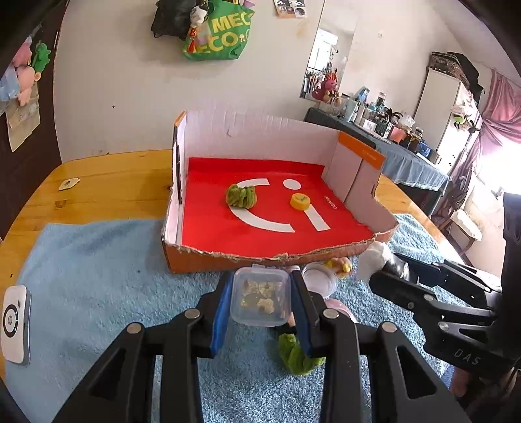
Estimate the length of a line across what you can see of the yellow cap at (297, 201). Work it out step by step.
Physical size ~ 3.1 cm
Endpoints: (290, 199), (310, 205)
Apparent size = sqrt((310 - 290)**2 + (205 - 199)**2) = 21 px
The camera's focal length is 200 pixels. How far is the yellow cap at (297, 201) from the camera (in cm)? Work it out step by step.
Distance from the camera = focal length * physical size / apparent size = 200 * 3.1 / 21 = 29.5 cm
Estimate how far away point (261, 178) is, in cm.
34.0
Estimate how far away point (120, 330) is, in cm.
12.1
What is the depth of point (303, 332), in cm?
7.6
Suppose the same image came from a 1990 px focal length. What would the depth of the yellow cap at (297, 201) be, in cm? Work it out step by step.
Distance from the camera = focal length * physical size / apparent size = 1990 * 3.1 / 21 = 293.8 cm
